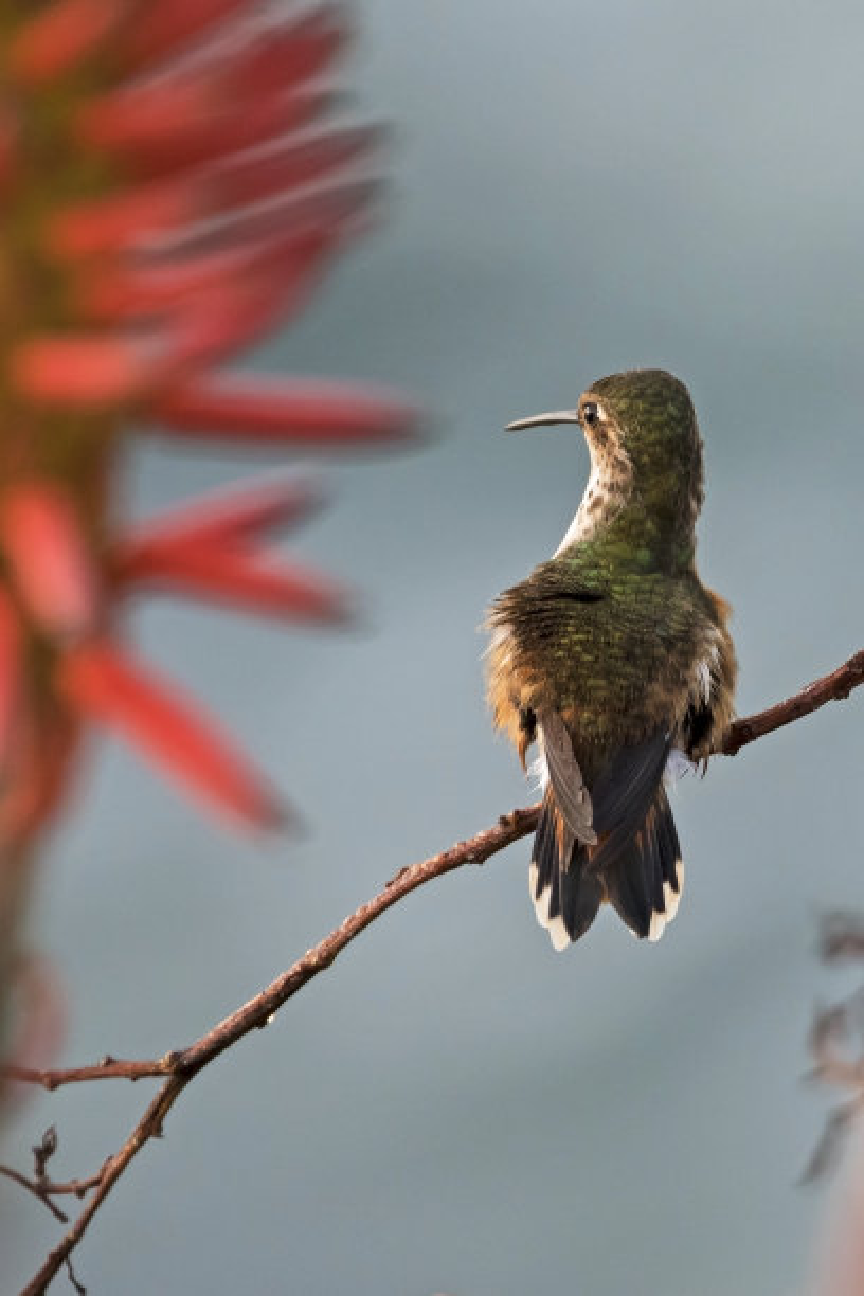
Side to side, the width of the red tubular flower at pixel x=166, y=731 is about 0.8 centimetres.
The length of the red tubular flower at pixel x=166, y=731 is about 3.2 centimetres.
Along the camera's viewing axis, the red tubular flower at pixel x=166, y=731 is 32.0 centimetres out.
